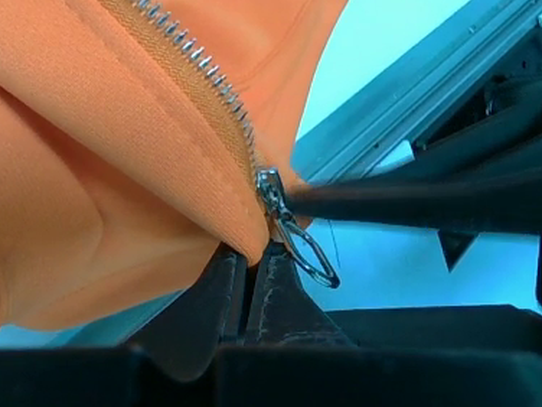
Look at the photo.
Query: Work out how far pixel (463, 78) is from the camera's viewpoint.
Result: 0.431 m from the camera.
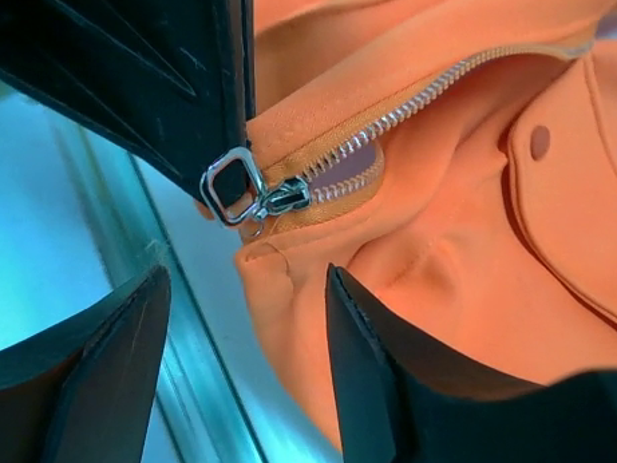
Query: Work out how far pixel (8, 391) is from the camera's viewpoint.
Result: 0.059 m from the camera.
